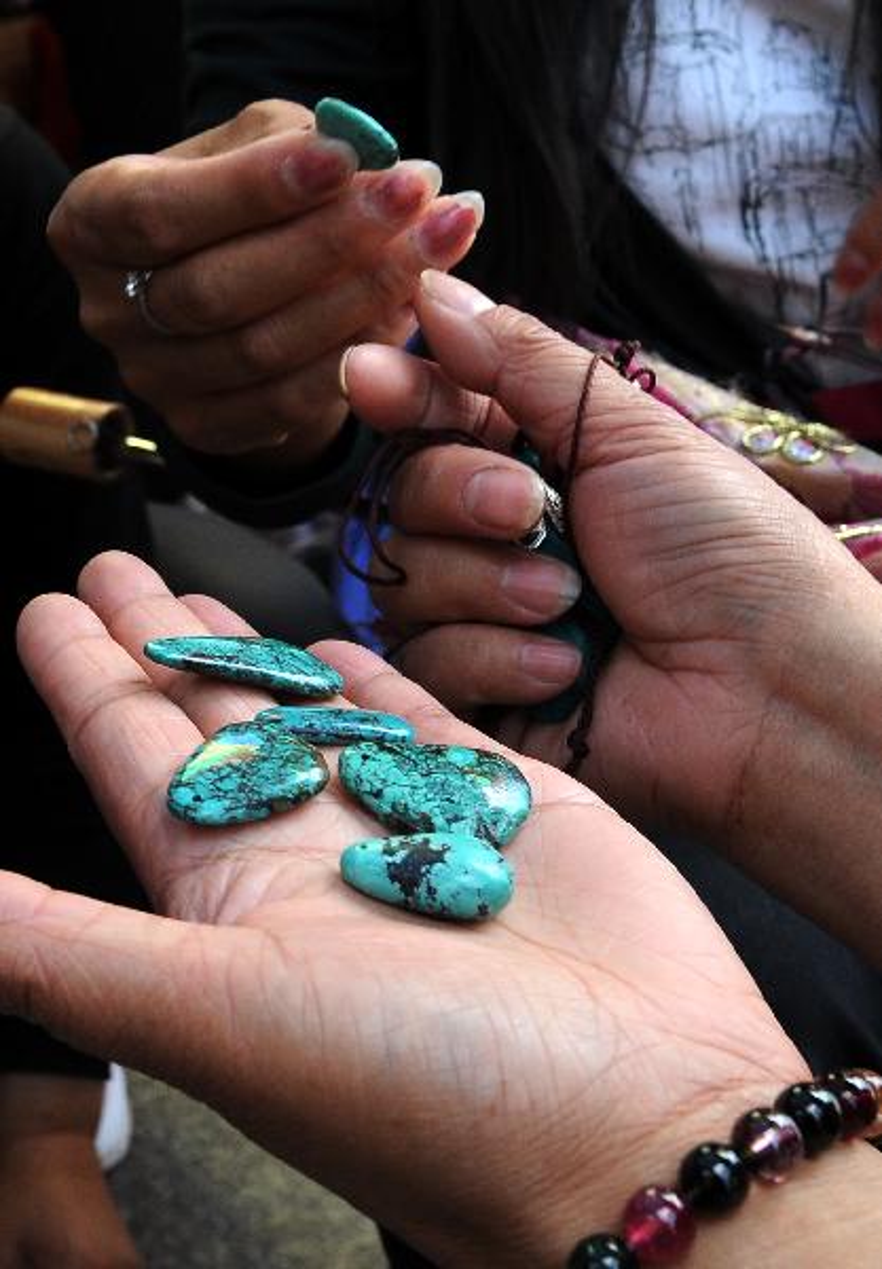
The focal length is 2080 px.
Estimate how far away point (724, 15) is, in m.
0.502
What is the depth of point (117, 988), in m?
0.314
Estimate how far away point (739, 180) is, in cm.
50.7
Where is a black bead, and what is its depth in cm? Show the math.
Position in the image: (813, 1115)
Edge pixels: (796, 1086), (830, 1145)
Size in pixels = sqrt((830 - 796)**2 + (1145 - 1086)**2) = 68 px
Real size ~ 1.1 cm
Distance = focal length * real size / size in pixels = 2080 * 1.1 / 68 = 33.6 cm
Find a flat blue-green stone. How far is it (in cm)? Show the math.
Position in the image: (248, 663)
Edge pixels: (144, 644), (341, 679)
Size in pixels = sqrt((341 - 144)**2 + (679 - 644)**2) = 200 px
Real size ~ 3.7 cm
Distance = focal length * real size / size in pixels = 2080 * 3.7 / 200 = 38.5 cm
